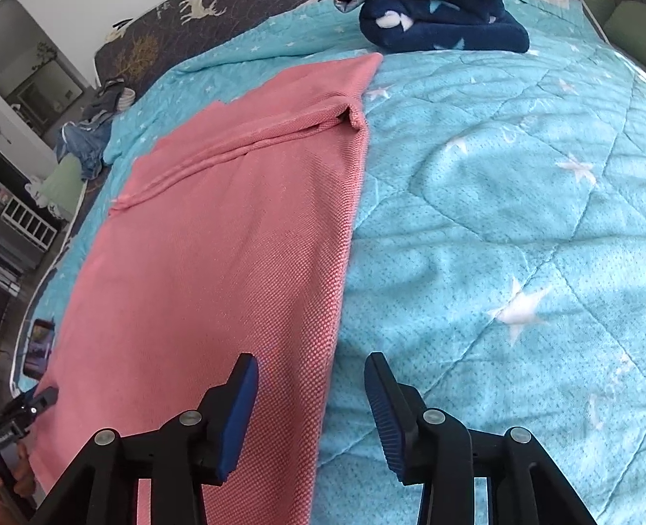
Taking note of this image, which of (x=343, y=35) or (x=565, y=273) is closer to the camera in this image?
(x=565, y=273)

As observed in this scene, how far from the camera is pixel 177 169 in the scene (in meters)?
0.31

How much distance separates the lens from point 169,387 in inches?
5.83

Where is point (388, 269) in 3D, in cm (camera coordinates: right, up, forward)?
(3.0, -0.3, 13.8)

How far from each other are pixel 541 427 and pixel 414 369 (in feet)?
0.19

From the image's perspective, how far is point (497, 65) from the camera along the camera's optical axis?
226 mm

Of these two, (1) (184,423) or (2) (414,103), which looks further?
(2) (414,103)

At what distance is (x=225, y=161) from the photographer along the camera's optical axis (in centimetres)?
27.3

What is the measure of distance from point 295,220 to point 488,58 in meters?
0.30

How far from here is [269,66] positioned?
2.105 ft

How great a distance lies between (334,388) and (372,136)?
6.86 inches

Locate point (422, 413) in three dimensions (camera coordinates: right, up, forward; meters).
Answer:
(0.026, -0.038, 0.067)

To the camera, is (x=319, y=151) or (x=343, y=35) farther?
(x=343, y=35)

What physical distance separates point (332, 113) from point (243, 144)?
0.10 m

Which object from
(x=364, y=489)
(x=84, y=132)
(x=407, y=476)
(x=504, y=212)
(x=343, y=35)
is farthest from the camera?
(x=84, y=132)

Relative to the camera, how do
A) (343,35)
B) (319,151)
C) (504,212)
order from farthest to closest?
(343,35) → (319,151) → (504,212)

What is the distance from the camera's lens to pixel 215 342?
0.15 meters

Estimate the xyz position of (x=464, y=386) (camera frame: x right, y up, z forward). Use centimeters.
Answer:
(5.3, -4.5, 9.6)

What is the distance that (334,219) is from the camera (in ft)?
0.53

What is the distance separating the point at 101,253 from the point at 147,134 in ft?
2.34

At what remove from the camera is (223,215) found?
21.6cm

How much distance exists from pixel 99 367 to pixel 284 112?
0.30m

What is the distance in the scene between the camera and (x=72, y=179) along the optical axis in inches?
36.24
